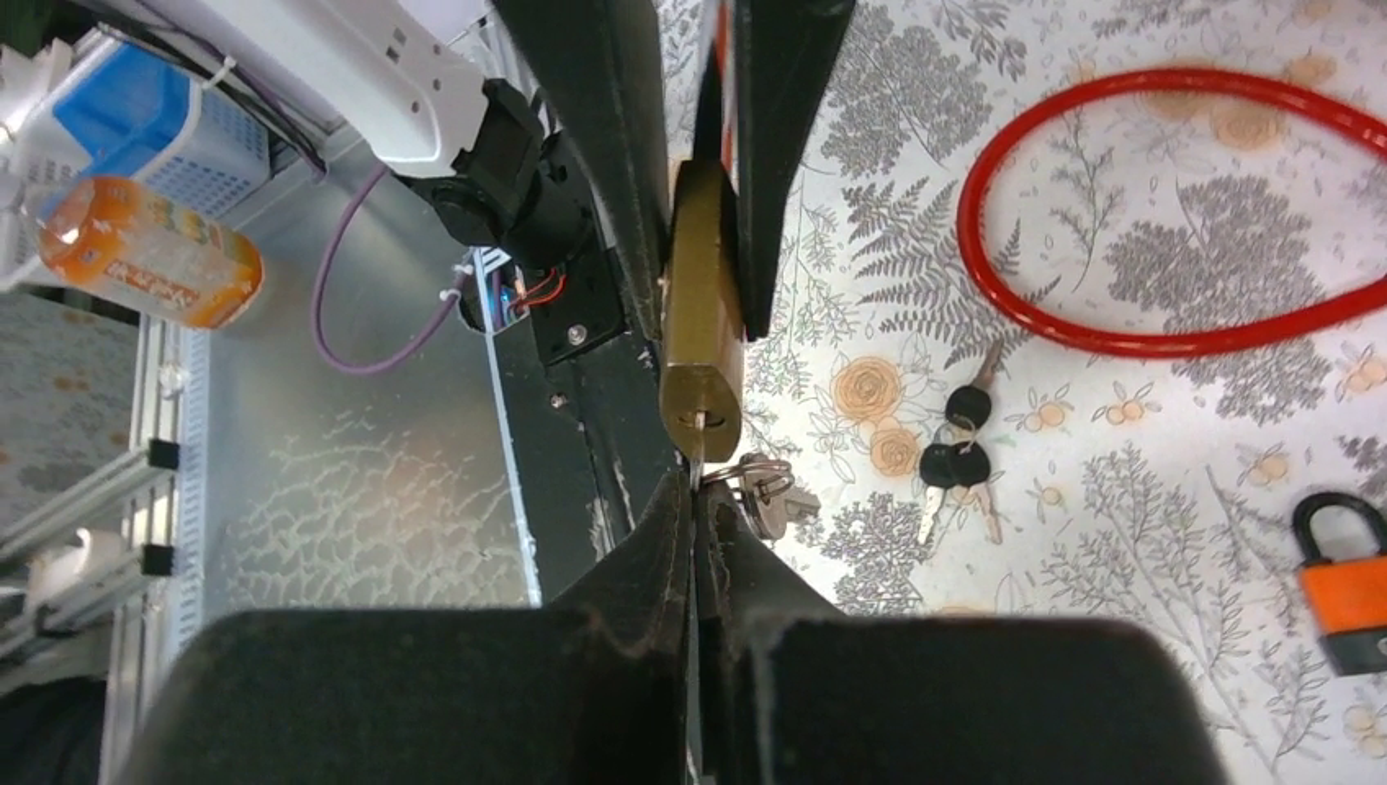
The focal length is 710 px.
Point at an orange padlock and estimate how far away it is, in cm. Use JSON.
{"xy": [1345, 584], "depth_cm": 28.4}
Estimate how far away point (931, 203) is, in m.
0.430
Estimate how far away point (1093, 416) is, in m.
0.358
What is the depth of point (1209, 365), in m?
0.343
